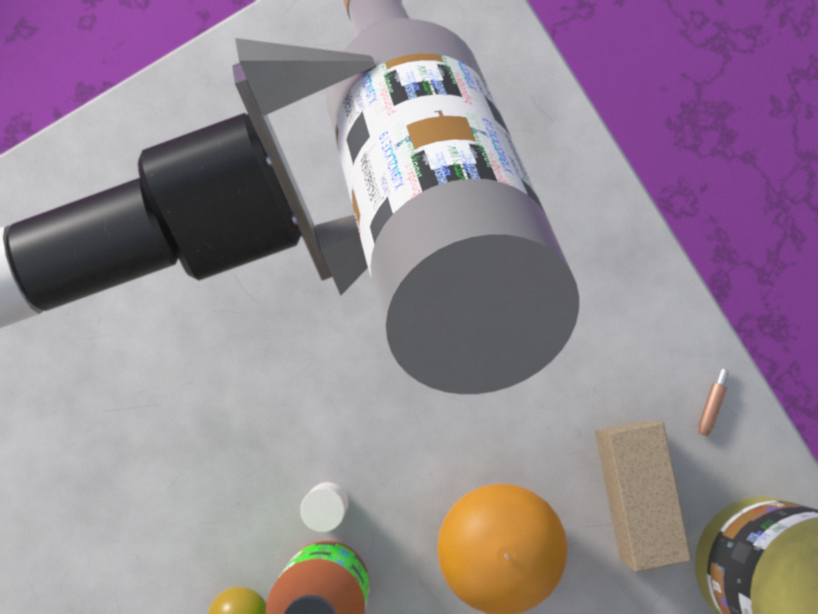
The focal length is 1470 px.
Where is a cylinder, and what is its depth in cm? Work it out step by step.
Pixel: (324, 507)
Edge pixels: (309, 492), (339, 522)
Size in the image = sqrt((339 - 309)^2 + (522 - 492)^2) = 42 px
Actual size: about 2.6 cm
Depth = focal length * actual size / size in the image = 1470 * 2.6 / 42 = 91.0 cm
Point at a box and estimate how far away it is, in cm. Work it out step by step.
Pixel: (642, 495)
Edge pixels: (628, 424), (657, 567)
Size in the image = sqrt((657 - 628)^2 + (567 - 424)^2) = 146 px
Actual size: about 8.8 cm
Depth = focal length * actual size / size in the image = 1470 * 8.8 / 146 = 88.6 cm
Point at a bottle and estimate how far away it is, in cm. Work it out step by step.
Pixel: (446, 211)
Edge pixels: (354, 212), (524, 168)
Size in the image = sqrt((524 - 354)^2 + (212 - 168)^2) = 176 px
Actual size: about 7.3 cm
Depth = focal length * actual size / size in the image = 1470 * 7.3 / 176 = 61.0 cm
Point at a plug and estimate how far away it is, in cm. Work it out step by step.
Pixel: (713, 403)
Edge pixels: (702, 434), (725, 369)
Size in the image = sqrt((725 - 702)^2 + (434 - 369)^2) = 69 px
Actual size: about 4.5 cm
Depth = focal length * actual size / size in the image = 1470 * 4.5 / 69 = 95.9 cm
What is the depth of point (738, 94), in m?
1.59
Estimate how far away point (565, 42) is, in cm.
159.0
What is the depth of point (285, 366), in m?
0.96
